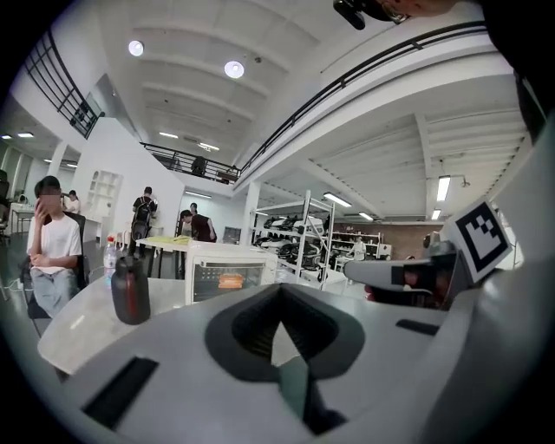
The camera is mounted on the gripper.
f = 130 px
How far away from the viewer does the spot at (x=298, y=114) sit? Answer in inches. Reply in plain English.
From the viewpoint of this photo, the spot at (x=298, y=114) is 91.4 inches away.
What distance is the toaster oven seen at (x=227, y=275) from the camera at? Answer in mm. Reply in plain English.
Measured from the camera, the toaster oven seen at (x=227, y=275) is 525 millimeters away.
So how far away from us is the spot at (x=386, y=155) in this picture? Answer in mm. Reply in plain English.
The spot at (x=386, y=155) has a depth from the camera of 1653 millimeters.
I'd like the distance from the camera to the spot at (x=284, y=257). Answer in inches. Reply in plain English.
The spot at (x=284, y=257) appears at a camera distance of 72.7 inches.
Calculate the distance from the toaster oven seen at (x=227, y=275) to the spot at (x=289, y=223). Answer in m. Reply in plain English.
The toaster oven seen at (x=227, y=275) and the spot at (x=289, y=223) sit about 1.516 meters from each other.
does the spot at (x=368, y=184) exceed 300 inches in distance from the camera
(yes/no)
no
